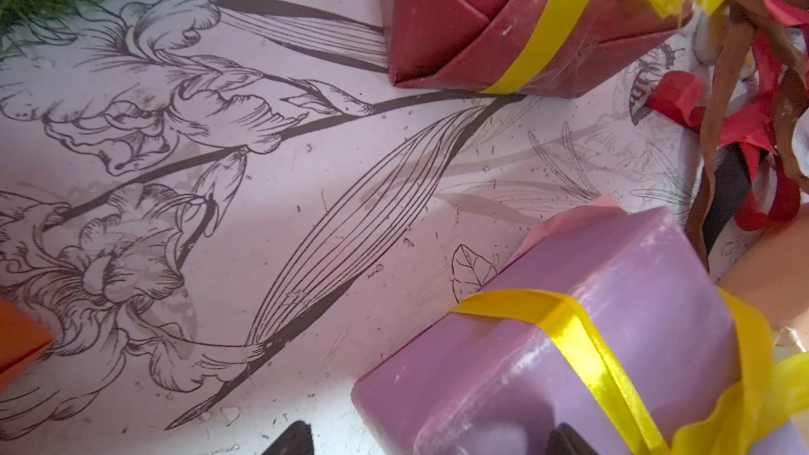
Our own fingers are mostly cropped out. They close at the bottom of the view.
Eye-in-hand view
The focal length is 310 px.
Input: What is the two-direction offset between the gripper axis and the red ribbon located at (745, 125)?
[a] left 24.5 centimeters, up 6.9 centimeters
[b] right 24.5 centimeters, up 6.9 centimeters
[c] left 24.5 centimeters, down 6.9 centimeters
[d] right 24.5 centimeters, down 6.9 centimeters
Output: b
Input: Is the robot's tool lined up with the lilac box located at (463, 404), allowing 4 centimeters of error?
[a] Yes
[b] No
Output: a
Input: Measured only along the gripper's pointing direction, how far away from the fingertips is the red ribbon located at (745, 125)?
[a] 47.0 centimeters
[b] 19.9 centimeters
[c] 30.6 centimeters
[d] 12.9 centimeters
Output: b
